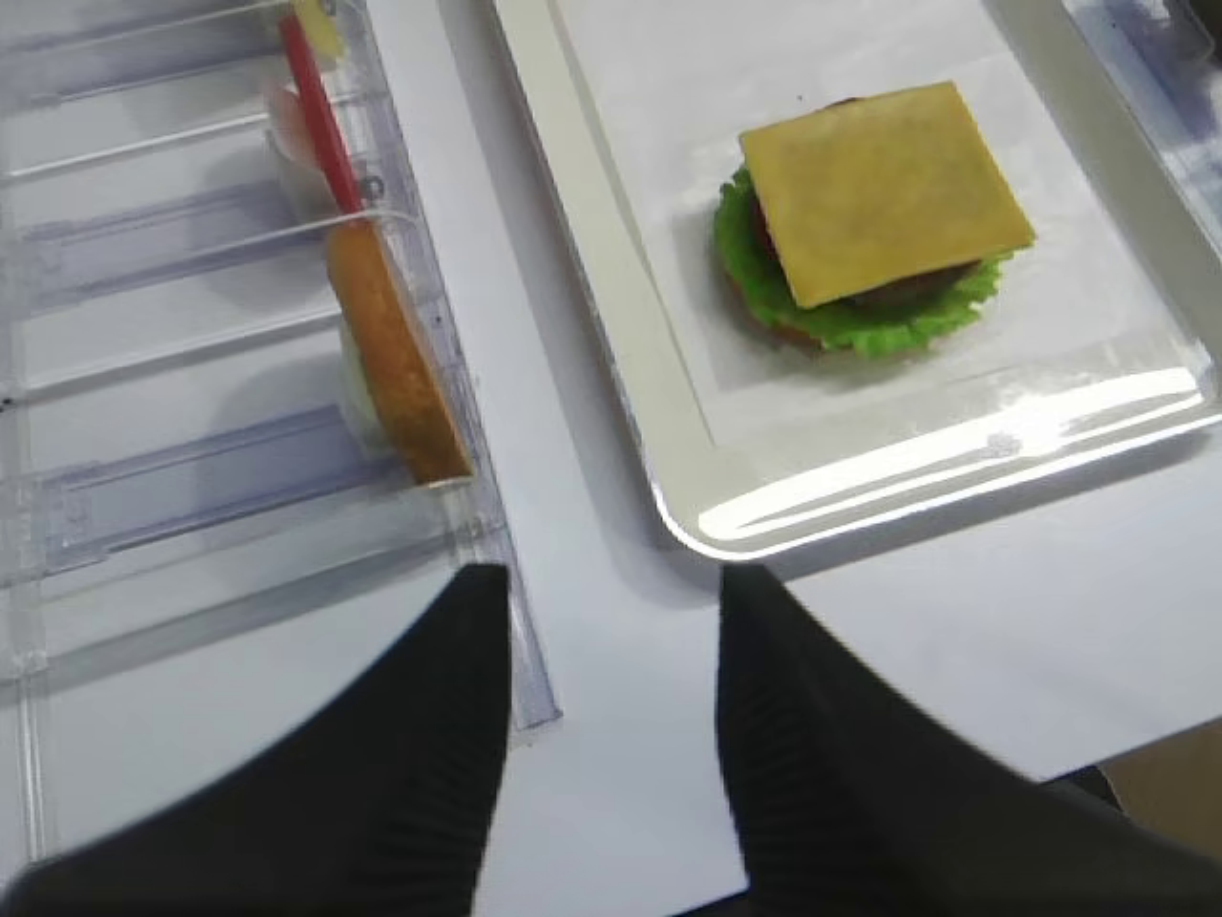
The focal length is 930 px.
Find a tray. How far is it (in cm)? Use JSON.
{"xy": [774, 449], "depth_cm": 37.1}
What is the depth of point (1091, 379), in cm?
38.6
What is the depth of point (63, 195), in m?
0.412
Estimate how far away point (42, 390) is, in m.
0.378
